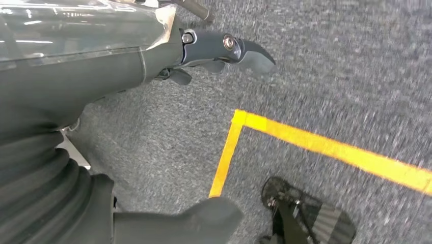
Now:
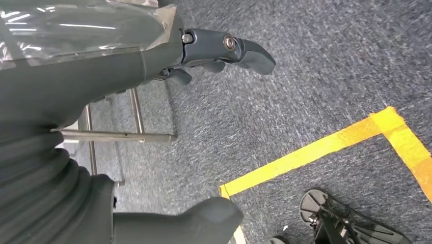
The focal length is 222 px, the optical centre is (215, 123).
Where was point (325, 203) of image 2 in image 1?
[282, 189]
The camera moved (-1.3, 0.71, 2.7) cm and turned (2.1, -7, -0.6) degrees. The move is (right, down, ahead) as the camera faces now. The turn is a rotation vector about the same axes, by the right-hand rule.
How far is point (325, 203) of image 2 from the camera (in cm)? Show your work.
Same point in image 1: (282, 189)
Lens distortion: small
With the camera's turn undone = (282, 189) rotated by (-2.1, 7, 0.6) degrees = (313, 202)
Shift in x = 313 - 325 = -12 px
Pixels from centre = 313 - 215 = 98 px
Depth = (focal length · move right - pixels from centre · move ahead) / shift = (222 · (-1.3) - 98 · 2.7) / (-12) = (-288.6 - 264.6) / (-12) = -553.2 / (-12) = 46.1 cm
